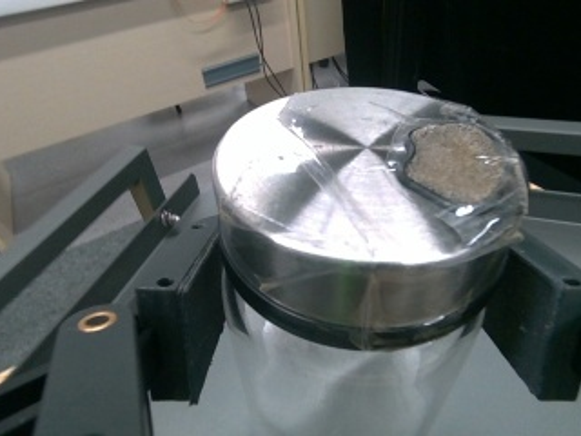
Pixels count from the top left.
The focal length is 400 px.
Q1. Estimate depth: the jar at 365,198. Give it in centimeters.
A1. Approximately 6.3 cm.

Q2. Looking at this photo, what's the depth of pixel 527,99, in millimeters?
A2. Approximately 1100 mm.

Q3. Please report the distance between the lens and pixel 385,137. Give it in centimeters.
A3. Approximately 7.5 cm.

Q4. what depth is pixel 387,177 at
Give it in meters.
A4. Approximately 0.067 m.

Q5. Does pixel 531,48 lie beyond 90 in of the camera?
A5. Nope.

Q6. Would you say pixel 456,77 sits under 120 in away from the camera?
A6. Yep.

